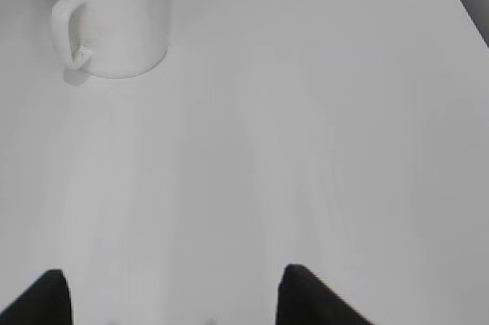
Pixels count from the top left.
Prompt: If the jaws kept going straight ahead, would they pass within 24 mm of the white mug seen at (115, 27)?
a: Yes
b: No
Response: b

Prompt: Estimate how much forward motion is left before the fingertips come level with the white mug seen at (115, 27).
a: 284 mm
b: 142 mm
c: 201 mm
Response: a

